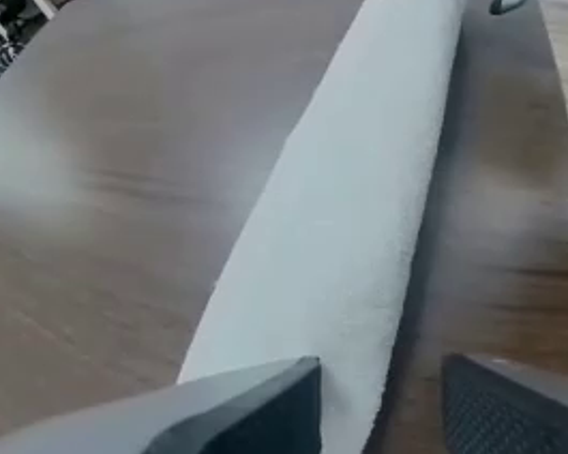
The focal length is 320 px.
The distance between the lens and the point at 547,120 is 127 millimetres.
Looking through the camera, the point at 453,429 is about 89 millimetres away.
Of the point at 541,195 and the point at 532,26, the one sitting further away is the point at 532,26.
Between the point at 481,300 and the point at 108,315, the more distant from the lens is the point at 108,315.
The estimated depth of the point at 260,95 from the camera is 203 millimetres.
